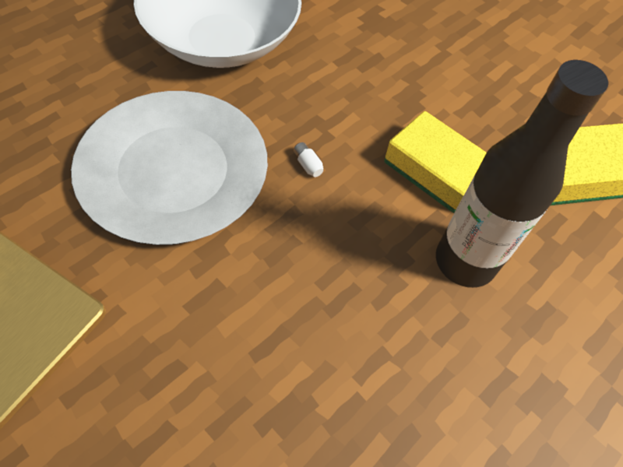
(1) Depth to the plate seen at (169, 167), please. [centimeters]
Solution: 56.4
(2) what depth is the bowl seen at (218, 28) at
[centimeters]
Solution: 67.2
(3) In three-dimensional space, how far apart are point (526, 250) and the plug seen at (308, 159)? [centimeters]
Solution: 22.8
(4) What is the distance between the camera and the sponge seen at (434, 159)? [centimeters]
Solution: 55.3
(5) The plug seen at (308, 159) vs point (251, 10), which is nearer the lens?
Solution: plug seen at (308, 159)
